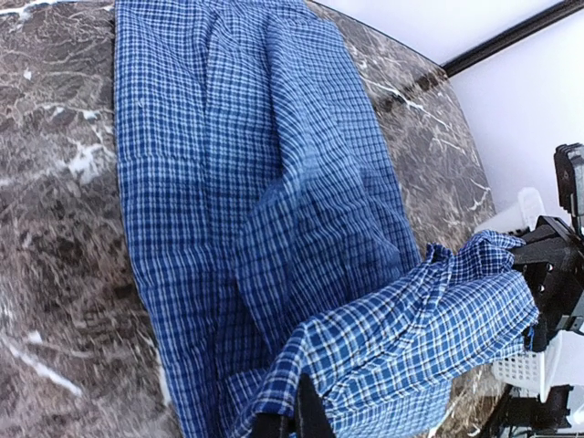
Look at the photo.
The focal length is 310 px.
[request] What is the true 3D distance from pixel (122, 99) to the shirt located at (247, 182)?
[reply] That's roughly 106 millimeters.
[request] Is pixel (390, 147) nearer to the camera than the shirt located at (247, 182), or the other way round?
[reply] That would be the shirt located at (247, 182).
[request] How much extra distance from the camera does pixel (122, 99) have compared with pixel (315, 331)?
[reply] Looks like 57 millimeters.
[request] Estimate, in the real 3D scene, the distance from pixel (390, 147) to pixel (229, 164).
[reply] Close to 228 millimeters.
